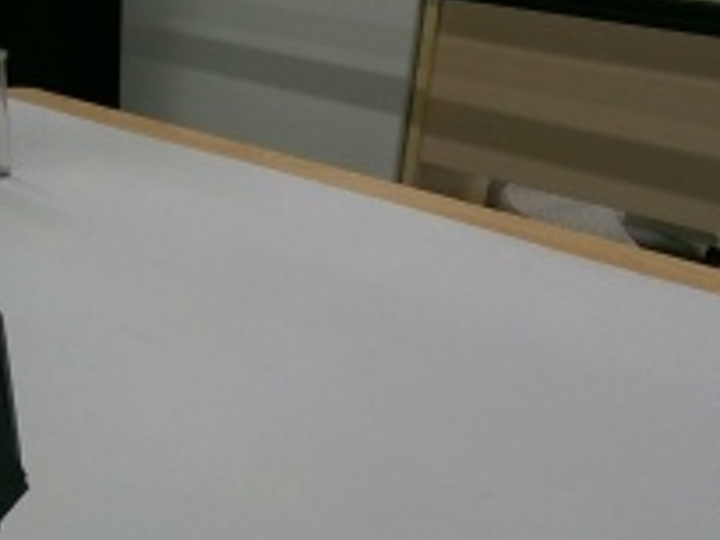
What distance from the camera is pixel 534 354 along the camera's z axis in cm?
33.3

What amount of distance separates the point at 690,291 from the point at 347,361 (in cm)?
20.6

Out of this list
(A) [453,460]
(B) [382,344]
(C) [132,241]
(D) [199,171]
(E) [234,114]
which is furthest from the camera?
(E) [234,114]

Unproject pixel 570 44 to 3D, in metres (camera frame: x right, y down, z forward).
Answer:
(0.371, -0.402, 1.409)

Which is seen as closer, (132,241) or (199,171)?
(132,241)

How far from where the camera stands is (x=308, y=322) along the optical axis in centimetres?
33.6

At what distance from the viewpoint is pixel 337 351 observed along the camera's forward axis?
31.8 cm

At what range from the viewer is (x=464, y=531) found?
0.232 meters

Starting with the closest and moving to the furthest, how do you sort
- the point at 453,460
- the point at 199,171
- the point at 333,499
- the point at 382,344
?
1. the point at 333,499
2. the point at 453,460
3. the point at 382,344
4. the point at 199,171

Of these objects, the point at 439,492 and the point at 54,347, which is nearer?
the point at 439,492

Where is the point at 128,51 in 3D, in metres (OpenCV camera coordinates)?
(-0.562, -0.530, 1.834)

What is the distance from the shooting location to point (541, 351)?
33.6 cm

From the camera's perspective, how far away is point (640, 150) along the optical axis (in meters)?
1.419

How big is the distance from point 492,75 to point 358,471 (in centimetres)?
134.3

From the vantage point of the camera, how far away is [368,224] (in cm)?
45.1

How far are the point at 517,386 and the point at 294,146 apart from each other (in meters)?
1.456

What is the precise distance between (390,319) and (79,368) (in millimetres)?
137

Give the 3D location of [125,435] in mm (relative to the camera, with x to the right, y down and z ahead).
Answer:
(-79, 56, 251)

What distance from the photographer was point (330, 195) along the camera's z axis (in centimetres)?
48.5

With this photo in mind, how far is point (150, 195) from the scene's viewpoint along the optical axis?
0.452m

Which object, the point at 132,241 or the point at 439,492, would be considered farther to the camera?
the point at 132,241

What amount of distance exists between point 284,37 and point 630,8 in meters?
0.787

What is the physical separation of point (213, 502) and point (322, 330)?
0.116 meters
